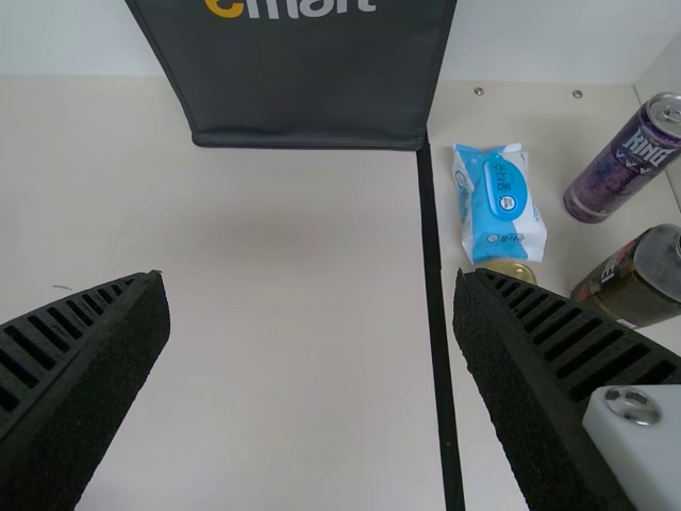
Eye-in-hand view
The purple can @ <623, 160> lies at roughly 408 millimetres from the camera.
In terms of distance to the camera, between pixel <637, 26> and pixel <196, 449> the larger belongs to pixel <637, 26>.
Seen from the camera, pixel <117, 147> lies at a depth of 540 millimetres.
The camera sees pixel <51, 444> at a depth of 65 millimetres.
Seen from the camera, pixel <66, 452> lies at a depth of 69 millimetres.
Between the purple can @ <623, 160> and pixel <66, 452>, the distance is 486 millimetres.
